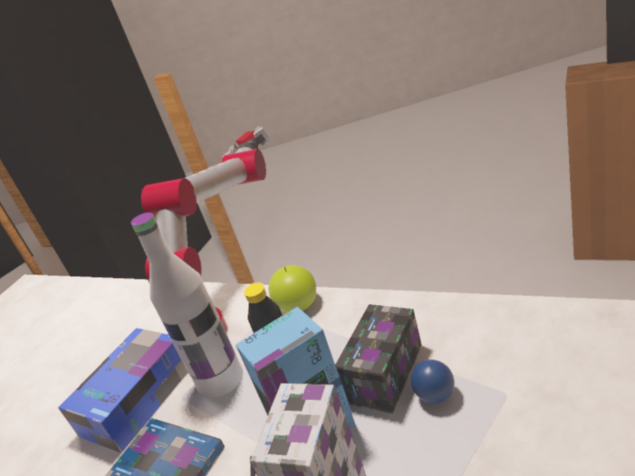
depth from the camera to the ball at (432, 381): 731 millimeters
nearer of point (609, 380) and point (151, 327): Point (609, 380)
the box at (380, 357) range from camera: 757 millimeters
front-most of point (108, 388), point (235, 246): Point (108, 388)
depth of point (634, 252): 1968 millimeters
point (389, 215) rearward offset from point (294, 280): 1690 millimeters
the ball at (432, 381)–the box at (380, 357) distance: 72 millimeters
